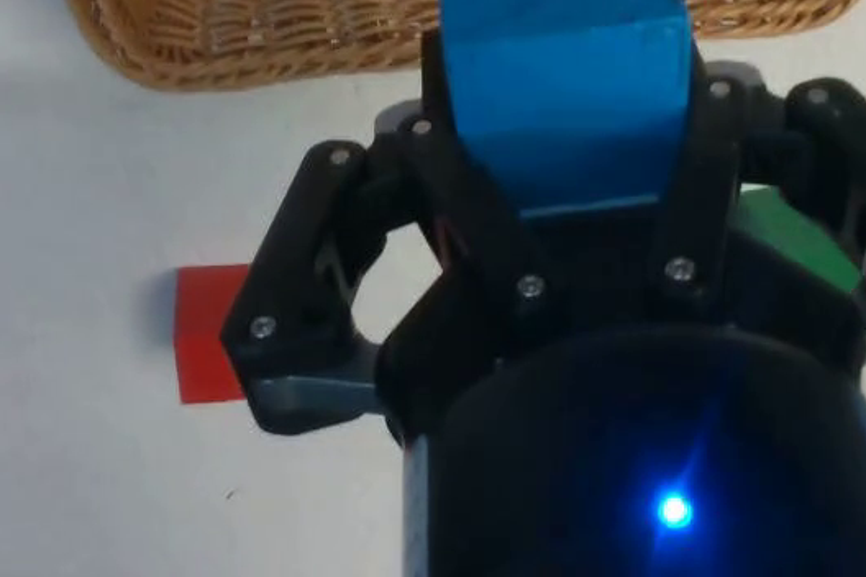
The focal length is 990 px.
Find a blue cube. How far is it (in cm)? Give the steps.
Pixel: (568, 51)
Edges: (448, 78), (690, 46)
Size in pixels = √((690 - 448)² + (78 - 46)²) = 244 px
Actual size ≈ 4.0 cm
Distance = focal length · actual size / size in pixels = 990 · 4.0 / 244 = 16.2 cm
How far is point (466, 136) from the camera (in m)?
0.173
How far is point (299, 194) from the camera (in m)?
0.176
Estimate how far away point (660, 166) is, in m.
0.176
